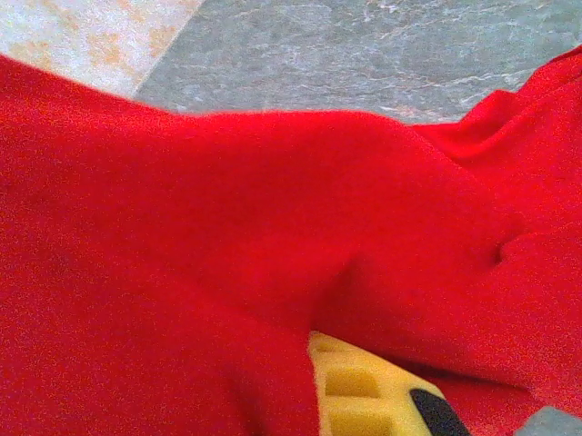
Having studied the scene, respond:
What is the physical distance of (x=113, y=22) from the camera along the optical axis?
525 millimetres

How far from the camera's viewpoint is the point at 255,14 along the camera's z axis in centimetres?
45.1

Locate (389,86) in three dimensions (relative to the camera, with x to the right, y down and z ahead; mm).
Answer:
(87, -118, 326)

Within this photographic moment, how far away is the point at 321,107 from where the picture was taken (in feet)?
1.159

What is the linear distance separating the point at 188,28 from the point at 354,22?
10.41 inches

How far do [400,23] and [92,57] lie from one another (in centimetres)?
45.1

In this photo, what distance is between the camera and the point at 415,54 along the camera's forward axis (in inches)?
12.79

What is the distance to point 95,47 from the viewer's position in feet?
1.726

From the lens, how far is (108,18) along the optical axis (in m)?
0.518

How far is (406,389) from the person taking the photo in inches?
2.49

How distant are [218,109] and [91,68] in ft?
0.874

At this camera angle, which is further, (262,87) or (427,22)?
(262,87)

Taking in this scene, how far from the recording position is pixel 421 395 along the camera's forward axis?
0.061 m

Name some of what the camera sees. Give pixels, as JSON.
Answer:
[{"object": "t-shirt", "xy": [274, 201]}]

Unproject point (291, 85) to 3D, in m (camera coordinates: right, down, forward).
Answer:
(-0.004, -0.139, 0.382)

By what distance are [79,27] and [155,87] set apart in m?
0.142

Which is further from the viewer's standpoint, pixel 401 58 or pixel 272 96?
pixel 272 96

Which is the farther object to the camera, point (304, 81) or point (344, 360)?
point (304, 81)
